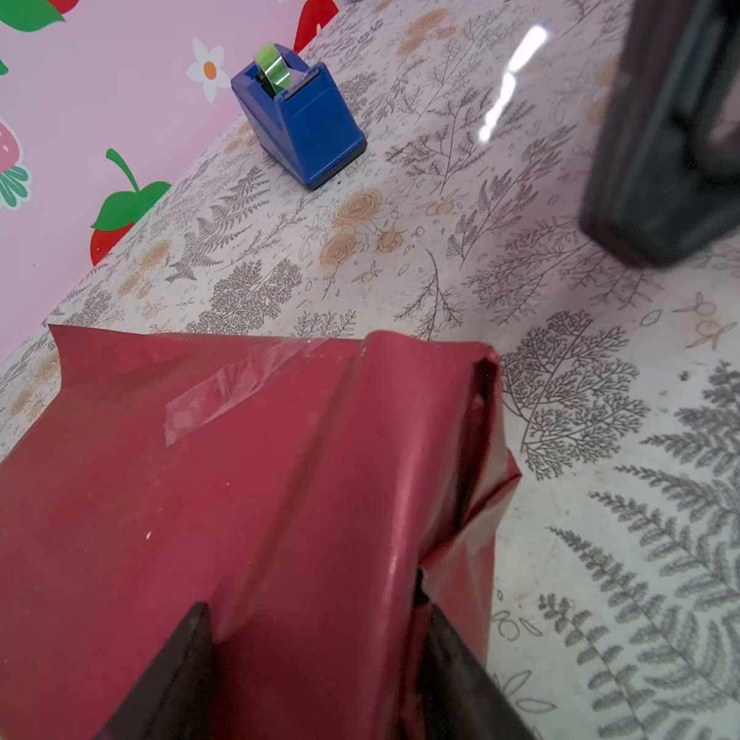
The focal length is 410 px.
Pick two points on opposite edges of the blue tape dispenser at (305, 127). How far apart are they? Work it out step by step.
Actual size ~ 12.8 cm
Endpoints: (262, 49), (332, 175)
Size in the image = sqrt((332 - 262)**2 + (175 - 49)**2) = 144 px
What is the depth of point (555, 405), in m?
0.167
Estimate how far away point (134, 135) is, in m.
0.524
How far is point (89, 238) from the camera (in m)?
0.525
